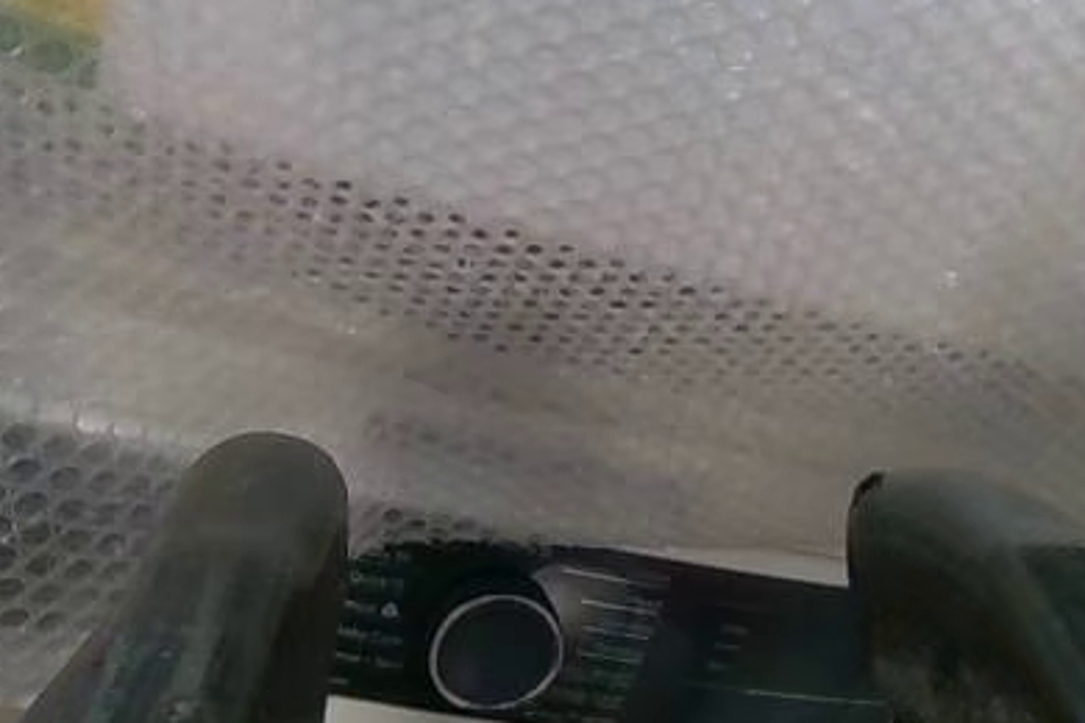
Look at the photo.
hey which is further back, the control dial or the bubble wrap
control dial
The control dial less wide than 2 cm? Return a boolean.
false
